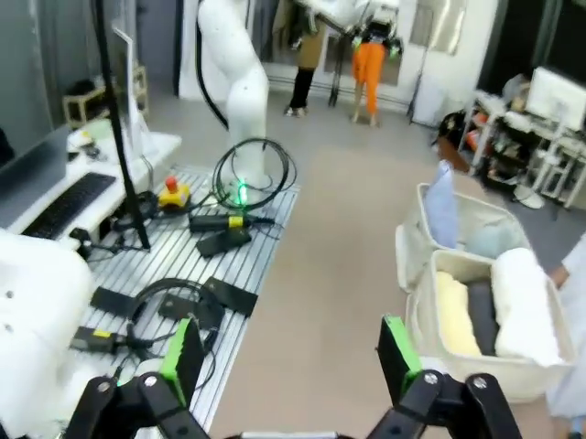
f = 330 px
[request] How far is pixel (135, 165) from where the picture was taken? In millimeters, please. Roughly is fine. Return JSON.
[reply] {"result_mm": 1042}
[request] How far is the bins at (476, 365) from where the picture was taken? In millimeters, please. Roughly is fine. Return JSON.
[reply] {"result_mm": 380}
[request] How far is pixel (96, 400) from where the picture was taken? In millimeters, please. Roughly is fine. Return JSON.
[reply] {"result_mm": 79}
